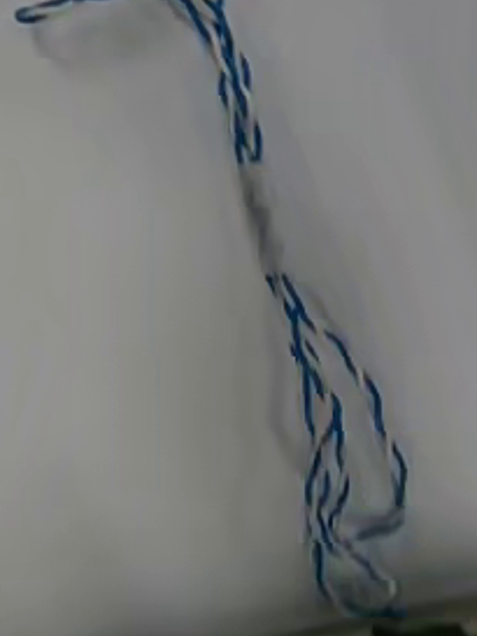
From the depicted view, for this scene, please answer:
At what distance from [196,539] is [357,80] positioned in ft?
0.325

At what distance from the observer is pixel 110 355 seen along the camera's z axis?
0.181 meters

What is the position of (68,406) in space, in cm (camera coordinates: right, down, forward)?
(-3.4, 1.7, 18.6)

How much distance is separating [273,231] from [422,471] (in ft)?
0.184

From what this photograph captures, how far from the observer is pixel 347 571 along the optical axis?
0.643 ft

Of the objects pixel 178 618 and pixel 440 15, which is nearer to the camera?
pixel 440 15

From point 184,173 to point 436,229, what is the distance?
4.6cm

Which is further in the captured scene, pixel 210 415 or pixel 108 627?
pixel 108 627

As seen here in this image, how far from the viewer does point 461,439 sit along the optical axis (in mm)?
182

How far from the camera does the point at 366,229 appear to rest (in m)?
0.167

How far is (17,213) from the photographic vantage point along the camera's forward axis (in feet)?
0.558

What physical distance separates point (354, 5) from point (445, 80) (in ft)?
0.066

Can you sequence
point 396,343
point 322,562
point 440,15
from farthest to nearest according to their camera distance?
point 322,562
point 396,343
point 440,15

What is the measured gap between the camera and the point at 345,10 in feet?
0.497

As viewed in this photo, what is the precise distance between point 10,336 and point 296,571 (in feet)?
0.249

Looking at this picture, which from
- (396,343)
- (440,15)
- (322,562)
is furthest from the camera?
(322,562)

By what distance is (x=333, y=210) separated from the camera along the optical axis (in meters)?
0.166

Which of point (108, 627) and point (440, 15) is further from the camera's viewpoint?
point (108, 627)

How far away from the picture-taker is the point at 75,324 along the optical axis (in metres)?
0.178

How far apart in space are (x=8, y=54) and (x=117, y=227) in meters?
0.037

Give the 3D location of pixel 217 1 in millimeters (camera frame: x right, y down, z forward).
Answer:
(-3, -54, 152)

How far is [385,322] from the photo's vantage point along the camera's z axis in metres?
0.174

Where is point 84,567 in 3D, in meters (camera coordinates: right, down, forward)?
(-0.033, 0.053, 0.201)
